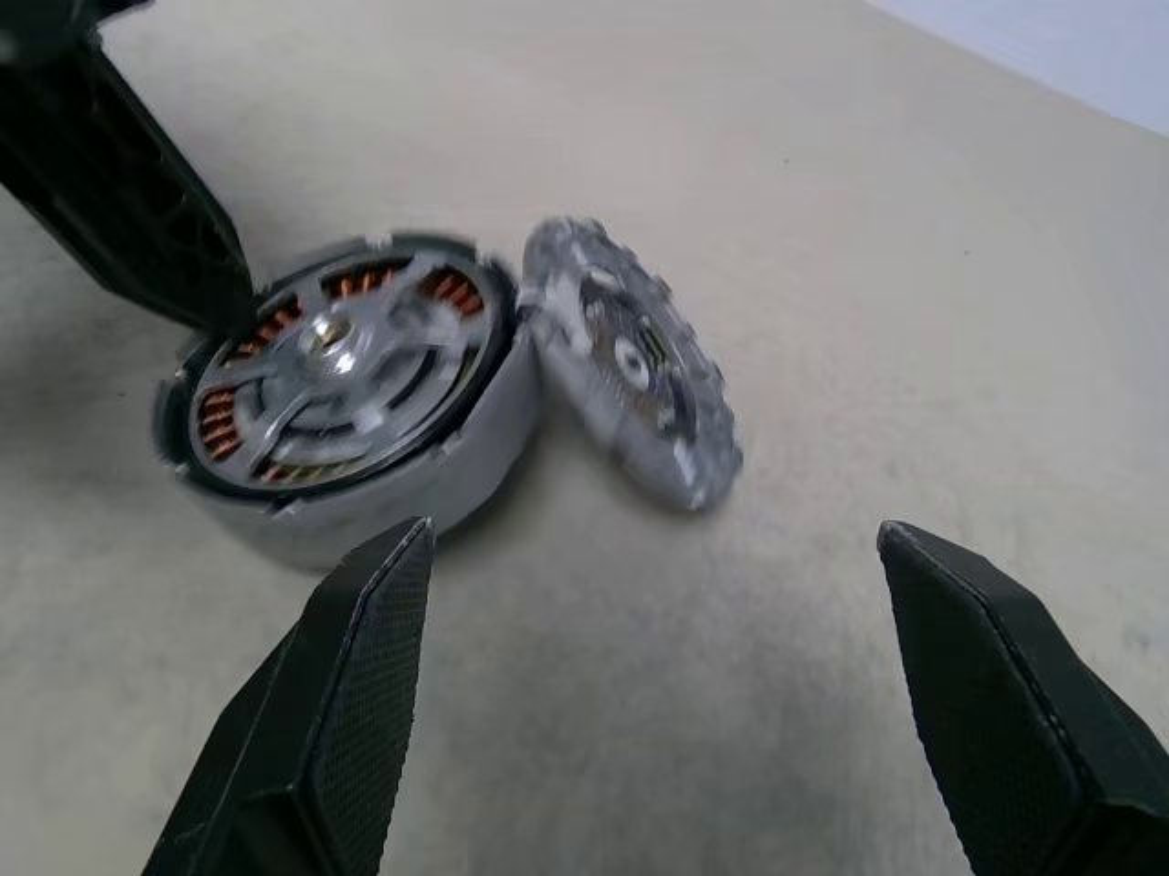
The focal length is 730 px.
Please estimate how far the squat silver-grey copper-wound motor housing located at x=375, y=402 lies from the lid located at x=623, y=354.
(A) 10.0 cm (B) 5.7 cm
B
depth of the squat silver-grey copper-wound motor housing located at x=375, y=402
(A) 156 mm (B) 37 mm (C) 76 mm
A
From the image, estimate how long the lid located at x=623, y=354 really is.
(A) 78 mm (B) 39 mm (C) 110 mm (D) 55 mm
A
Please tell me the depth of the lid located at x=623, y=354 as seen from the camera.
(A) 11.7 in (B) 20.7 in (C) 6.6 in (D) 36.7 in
C
